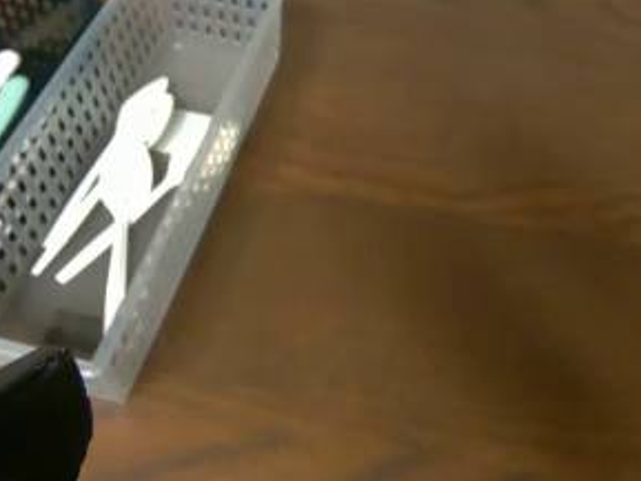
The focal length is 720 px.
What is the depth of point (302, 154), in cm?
58.6
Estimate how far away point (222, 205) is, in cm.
55.0
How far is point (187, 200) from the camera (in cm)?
47.8
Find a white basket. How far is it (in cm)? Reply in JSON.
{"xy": [189, 207], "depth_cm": 48.6}
